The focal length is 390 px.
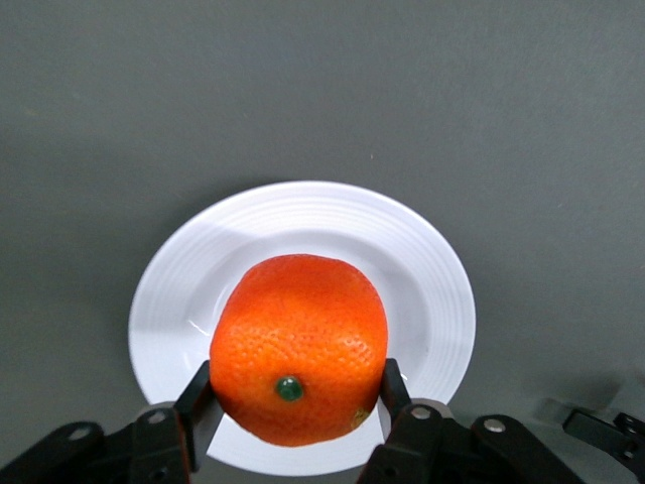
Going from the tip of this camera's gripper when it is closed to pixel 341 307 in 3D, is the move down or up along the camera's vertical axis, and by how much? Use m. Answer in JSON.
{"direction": "up", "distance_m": 0.041}

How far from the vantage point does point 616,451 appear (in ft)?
0.988

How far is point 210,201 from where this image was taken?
24.9cm

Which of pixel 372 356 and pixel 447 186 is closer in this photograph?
pixel 372 356

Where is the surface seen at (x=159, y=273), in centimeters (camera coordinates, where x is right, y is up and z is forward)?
(-9.7, -1.6, 22.8)

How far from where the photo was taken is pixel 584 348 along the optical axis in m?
0.319

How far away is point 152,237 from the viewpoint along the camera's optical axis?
25.3cm

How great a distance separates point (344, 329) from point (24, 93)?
226mm

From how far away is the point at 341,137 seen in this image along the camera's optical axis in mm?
243

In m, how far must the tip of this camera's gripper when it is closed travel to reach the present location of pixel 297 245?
0.103

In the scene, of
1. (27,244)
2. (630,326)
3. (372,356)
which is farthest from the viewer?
(630,326)

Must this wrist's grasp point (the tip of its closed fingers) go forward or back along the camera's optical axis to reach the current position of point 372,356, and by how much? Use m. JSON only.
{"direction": "back", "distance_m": 0.031}

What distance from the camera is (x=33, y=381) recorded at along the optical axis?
0.280 meters

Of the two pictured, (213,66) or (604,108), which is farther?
(604,108)

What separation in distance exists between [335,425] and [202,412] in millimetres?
46

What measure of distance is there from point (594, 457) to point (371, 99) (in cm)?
38.6

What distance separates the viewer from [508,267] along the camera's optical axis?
28.6cm

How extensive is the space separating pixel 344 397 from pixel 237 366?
37mm

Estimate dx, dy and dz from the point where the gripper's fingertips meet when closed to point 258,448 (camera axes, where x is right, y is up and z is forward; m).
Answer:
(-0.038, -0.084, 0.117)

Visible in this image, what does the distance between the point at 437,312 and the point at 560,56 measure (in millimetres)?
176

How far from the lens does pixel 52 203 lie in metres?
0.239

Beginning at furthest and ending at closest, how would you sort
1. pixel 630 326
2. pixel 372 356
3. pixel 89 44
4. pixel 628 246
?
1. pixel 630 326
2. pixel 628 246
3. pixel 89 44
4. pixel 372 356

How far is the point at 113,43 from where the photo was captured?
213 millimetres

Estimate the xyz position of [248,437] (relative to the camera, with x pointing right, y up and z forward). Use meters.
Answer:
(-0.055, -0.137, 0.279)

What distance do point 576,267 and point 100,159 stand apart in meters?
0.338

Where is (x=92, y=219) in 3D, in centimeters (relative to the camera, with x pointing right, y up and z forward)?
(-14.7, 1.7, 24.5)

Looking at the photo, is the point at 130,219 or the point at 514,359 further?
the point at 514,359
